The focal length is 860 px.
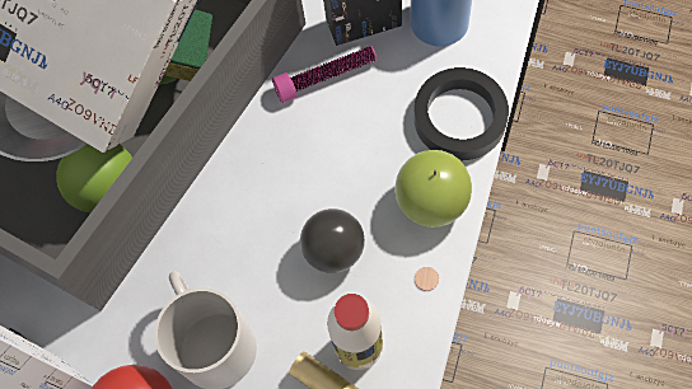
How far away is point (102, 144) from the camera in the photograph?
843 millimetres

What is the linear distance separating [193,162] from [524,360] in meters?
1.061

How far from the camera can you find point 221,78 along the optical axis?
0.899 meters

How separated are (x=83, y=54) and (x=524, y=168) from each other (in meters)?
1.291

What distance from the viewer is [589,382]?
5.726ft

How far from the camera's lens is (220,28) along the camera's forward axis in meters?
1.031

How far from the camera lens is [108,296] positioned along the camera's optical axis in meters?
0.913

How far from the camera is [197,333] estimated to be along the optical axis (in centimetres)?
89.4

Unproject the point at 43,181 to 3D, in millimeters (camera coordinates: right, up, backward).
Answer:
(-327, 15, -969)

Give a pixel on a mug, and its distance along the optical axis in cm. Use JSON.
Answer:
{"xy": [204, 336], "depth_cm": 89.3}

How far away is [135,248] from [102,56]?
209 millimetres

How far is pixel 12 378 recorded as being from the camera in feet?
2.325

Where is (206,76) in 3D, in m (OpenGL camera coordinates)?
(-0.139, 0.118, -0.872)

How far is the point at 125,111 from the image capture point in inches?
32.76
